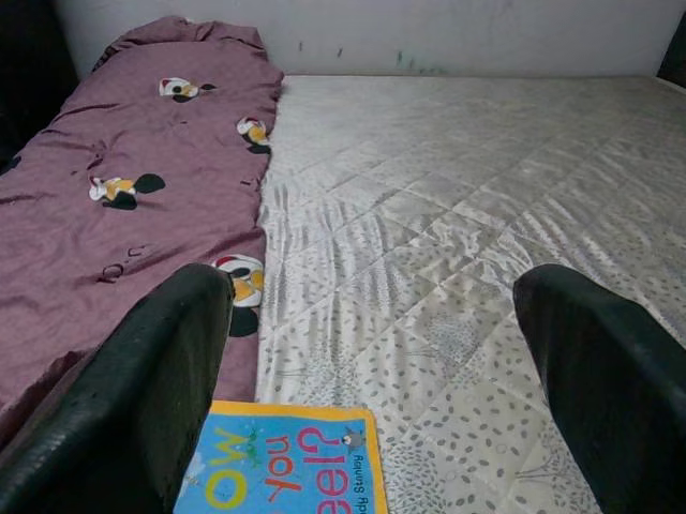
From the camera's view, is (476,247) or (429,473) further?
(476,247)

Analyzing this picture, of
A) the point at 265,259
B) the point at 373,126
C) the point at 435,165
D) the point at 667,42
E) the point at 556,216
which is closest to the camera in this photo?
the point at 265,259

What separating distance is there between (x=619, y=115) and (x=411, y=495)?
114.5 centimetres

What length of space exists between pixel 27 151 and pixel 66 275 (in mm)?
452

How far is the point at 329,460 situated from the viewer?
380mm

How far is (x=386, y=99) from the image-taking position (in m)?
1.18

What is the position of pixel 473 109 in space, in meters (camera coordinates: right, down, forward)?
(0.339, -0.369, 1.124)

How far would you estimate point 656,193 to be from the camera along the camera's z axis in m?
0.80

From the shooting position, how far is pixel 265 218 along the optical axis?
2.291 feet

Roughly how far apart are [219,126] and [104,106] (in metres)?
0.29

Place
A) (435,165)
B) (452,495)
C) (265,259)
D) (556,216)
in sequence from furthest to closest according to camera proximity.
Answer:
(435,165), (556,216), (265,259), (452,495)

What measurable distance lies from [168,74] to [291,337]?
2.895 ft

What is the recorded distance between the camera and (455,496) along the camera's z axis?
36.8 centimetres

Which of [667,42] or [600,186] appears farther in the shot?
[667,42]

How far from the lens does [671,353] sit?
64 mm

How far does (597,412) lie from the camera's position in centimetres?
7.4

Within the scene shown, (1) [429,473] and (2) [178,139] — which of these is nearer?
(1) [429,473]

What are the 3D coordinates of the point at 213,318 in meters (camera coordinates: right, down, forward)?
(-0.026, 0.013, 0.088)

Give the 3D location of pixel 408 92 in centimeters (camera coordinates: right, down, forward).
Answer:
(18.9, -44.8, 122.3)

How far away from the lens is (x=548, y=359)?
0.297 ft

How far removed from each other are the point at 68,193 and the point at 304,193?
1.272 ft

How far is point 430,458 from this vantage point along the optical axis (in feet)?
1.29

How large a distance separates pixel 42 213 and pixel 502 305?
68.4 cm
